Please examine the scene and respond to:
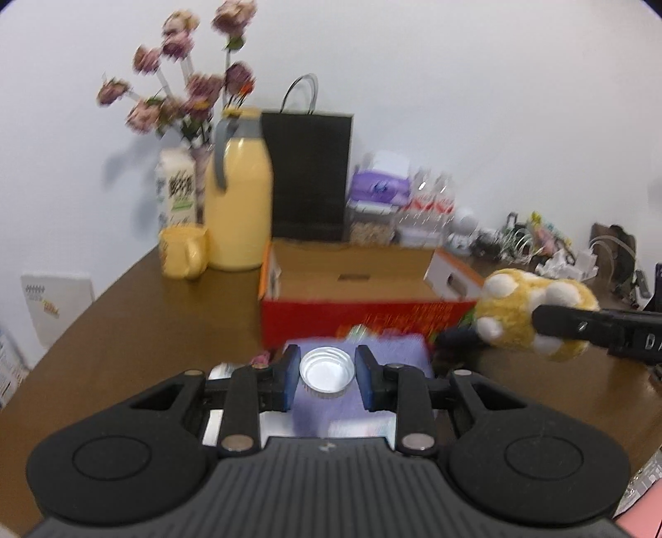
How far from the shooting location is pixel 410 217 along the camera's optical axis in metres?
0.797

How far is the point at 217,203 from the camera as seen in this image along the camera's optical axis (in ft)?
1.753

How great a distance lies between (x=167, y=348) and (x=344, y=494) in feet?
1.183

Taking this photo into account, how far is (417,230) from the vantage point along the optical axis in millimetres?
763

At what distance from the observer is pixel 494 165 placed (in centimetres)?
80.5

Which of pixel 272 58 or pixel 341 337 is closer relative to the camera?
pixel 341 337

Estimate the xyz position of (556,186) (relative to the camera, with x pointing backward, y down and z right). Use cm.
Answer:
(-84.1, -31.9, 80.4)

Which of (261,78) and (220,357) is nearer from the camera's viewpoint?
(220,357)

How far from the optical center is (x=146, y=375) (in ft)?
0.944

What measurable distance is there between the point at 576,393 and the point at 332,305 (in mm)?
353

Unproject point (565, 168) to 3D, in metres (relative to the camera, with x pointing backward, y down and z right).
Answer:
(-0.819, -0.388, 0.850)

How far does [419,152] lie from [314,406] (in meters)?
0.743

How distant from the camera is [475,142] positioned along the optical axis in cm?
77.4

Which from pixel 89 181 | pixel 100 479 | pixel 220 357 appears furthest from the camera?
pixel 89 181

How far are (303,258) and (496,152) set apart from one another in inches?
27.36

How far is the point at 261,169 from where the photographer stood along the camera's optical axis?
0.547 m

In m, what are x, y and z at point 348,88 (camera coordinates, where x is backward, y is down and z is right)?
(-0.695, -0.487, 0.050)

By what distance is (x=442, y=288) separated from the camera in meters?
0.542

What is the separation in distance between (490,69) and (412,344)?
34.97 inches

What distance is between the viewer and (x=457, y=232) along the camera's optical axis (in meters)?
0.826

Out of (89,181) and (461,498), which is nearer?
(461,498)

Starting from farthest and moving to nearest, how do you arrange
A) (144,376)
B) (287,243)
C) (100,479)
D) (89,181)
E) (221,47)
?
1. (89,181)
2. (221,47)
3. (287,243)
4. (144,376)
5. (100,479)

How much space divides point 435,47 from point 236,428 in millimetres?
956
